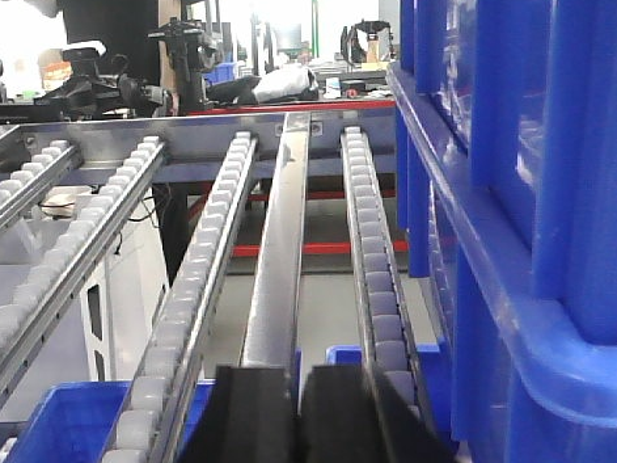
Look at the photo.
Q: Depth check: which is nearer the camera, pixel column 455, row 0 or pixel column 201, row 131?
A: Depth-wise, of pixel column 455, row 0 and pixel column 201, row 131, the nearer is pixel column 455, row 0.
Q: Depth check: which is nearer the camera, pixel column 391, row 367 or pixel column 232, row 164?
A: Depth-wise, of pixel column 391, row 367 and pixel column 232, row 164, the nearer is pixel column 391, row 367.
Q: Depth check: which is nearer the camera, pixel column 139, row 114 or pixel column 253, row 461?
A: Depth-wise, of pixel column 139, row 114 and pixel column 253, row 461, the nearer is pixel column 253, row 461.
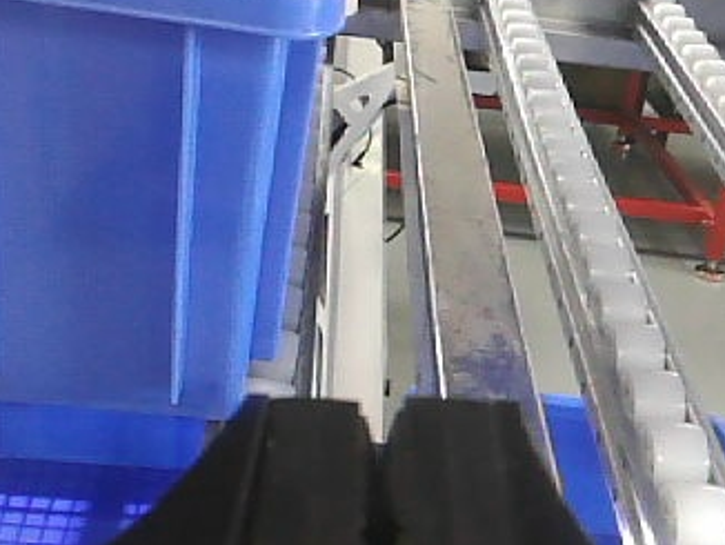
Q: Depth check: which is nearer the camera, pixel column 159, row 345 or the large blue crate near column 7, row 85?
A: Depth-wise, of pixel column 159, row 345 and the large blue crate near column 7, row 85, the nearer is the large blue crate near column 7, row 85.
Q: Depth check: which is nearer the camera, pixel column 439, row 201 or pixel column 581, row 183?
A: Depth-wise, of pixel column 439, row 201 and pixel column 581, row 183, the nearer is pixel column 439, row 201.
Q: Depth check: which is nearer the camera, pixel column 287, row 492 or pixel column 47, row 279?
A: Depth-wise, of pixel column 287, row 492 and pixel column 47, row 279, the nearer is pixel column 287, row 492.
